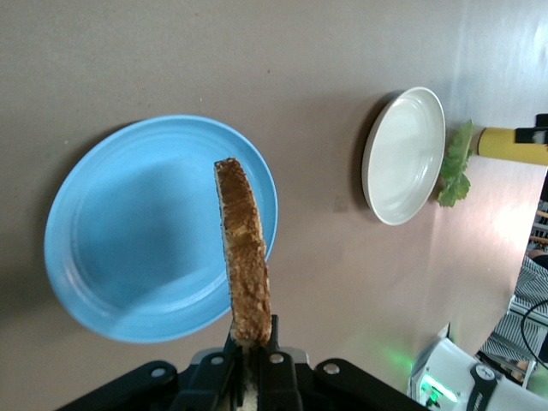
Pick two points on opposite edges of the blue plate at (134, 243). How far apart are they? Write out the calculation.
Actual size: about 19.4 cm
Edges: (87, 326), (231, 128)
Size in the image = sqrt((231 - 87)^2 + (326 - 128)^2) = 245 px
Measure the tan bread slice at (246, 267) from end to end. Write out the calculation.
Actual size: about 7.6 cm
Edges: (235, 158), (254, 345)
Size in the image = sqrt((254 - 235)^2 + (345 - 158)^2) = 188 px
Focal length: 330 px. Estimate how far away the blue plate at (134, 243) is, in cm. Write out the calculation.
Distance from the camera = focal length * actual size / size in the image = 330 * 19.4 / 245 = 26.1 cm
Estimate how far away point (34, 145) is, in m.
0.222
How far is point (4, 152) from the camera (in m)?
0.213
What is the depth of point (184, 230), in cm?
29.9
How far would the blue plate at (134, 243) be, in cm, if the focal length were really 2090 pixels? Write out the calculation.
Distance from the camera = focal length * actual size / size in the image = 2090 * 19.4 / 245 = 165.5 cm
